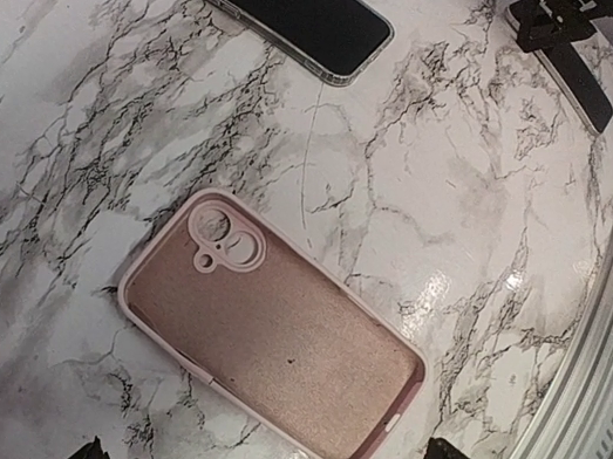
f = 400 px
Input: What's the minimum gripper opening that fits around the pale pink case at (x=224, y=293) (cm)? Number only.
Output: 7.9
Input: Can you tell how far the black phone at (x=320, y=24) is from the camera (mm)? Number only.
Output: 215
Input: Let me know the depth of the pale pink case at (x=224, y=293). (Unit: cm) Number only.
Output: 18.9
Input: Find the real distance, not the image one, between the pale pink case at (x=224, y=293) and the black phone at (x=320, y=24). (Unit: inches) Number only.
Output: 6.9
